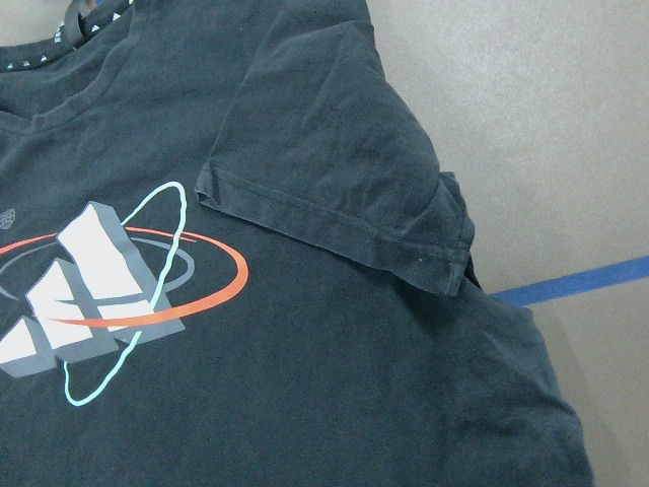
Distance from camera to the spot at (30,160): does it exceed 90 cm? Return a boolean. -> False
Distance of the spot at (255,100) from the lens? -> Approx. 31.0 cm.
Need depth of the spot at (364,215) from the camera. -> Approx. 25.8 cm.
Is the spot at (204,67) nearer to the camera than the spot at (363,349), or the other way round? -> The spot at (363,349).
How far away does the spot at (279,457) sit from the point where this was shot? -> Approx. 25.7 cm.
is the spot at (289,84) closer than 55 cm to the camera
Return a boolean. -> True
